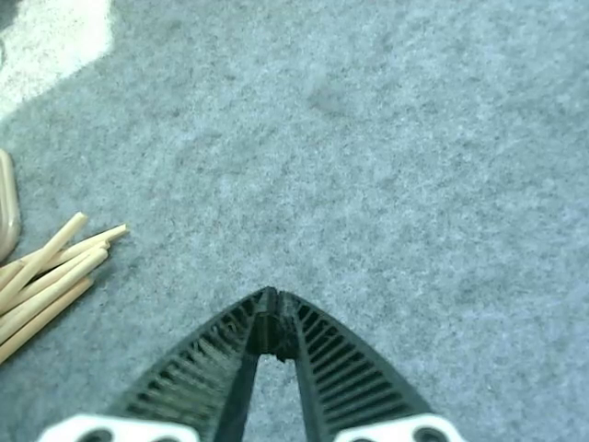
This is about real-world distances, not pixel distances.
distance the spot at (462, 94) and the spot at (546, 205)
Answer in a sentence.
=> The distance is about 58mm.
I want the depth gap: how far behind the spot at (406, 240) is the spot at (404, 52)? Tell me briefly.
=> 30mm more distance.
Now find how far the spot at (63, 409) is from the spot at (150, 168). Answer in a sentence.
=> The distance is about 112mm.
Does the spot at (150, 168) lie beyond 370mm of the camera? Return a boolean.
=> False
